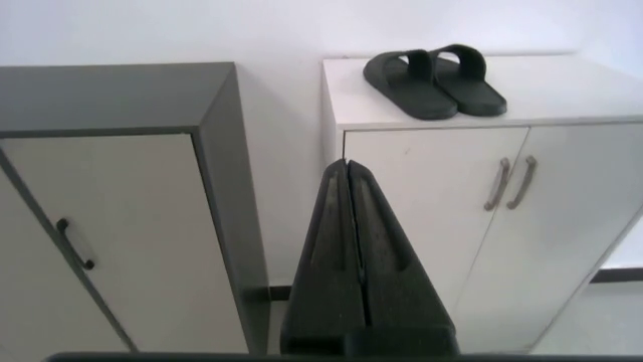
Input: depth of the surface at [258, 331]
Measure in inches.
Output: Around 31.2 in.
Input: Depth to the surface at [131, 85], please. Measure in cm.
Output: Around 49.7 cm.
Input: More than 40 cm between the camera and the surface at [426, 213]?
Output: Yep.
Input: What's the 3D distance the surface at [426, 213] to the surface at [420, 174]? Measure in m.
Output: Around 0.079 m.
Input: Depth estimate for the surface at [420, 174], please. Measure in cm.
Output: Around 45.0 cm.
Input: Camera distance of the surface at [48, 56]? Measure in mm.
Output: Around 580 mm.
